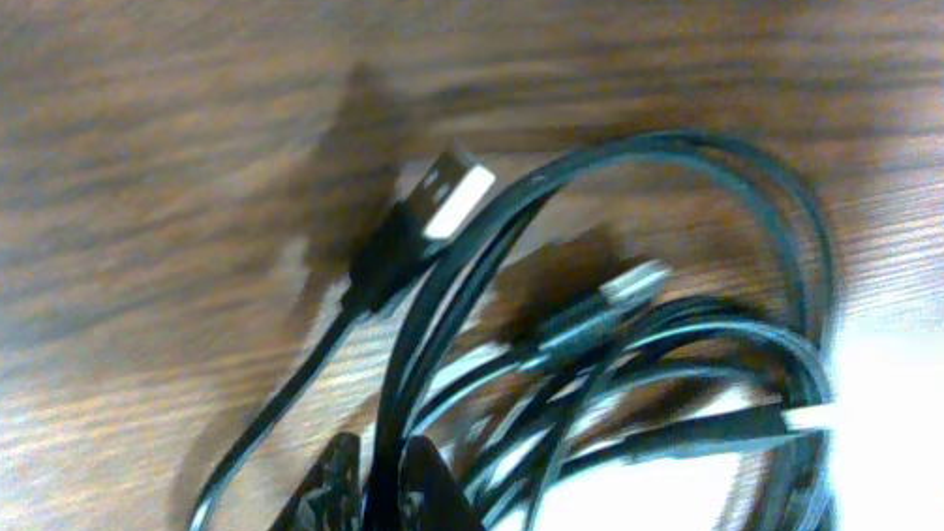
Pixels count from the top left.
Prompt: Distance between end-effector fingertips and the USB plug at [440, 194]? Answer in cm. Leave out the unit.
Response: 4.5

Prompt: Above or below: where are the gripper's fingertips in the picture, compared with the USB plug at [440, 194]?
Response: below

